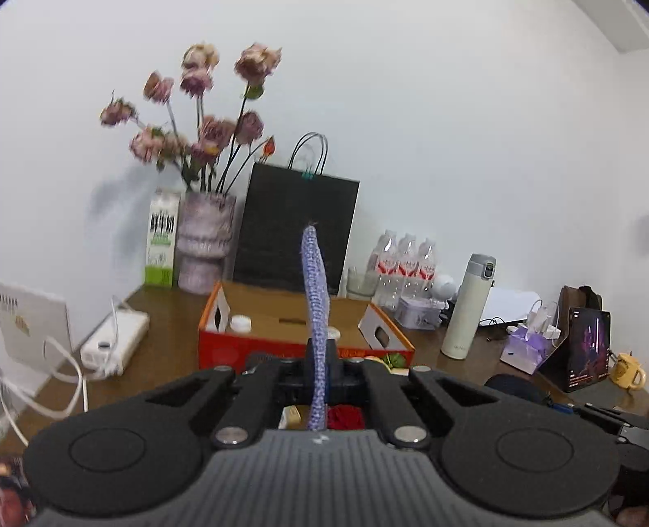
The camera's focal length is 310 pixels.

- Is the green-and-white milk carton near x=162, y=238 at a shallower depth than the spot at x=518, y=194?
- Yes
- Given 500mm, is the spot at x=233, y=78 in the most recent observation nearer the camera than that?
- No
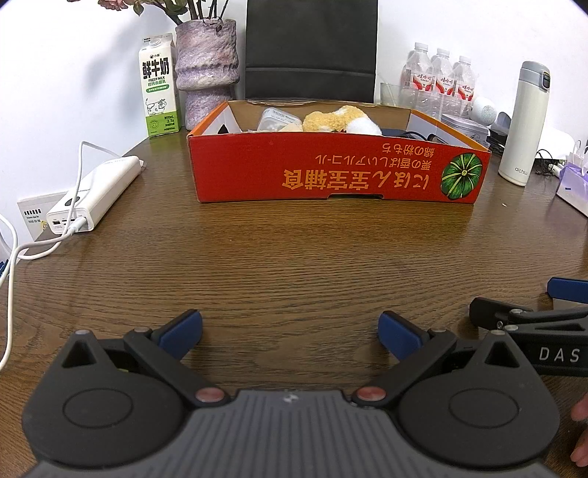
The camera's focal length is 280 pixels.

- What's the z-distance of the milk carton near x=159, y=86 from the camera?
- 464mm
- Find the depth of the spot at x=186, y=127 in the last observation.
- 531mm
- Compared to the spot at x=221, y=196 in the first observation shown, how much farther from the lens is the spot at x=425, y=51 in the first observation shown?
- 102mm
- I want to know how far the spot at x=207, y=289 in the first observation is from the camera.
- 696mm
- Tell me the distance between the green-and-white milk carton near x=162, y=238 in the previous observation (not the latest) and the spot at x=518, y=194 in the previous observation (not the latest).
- 1114mm
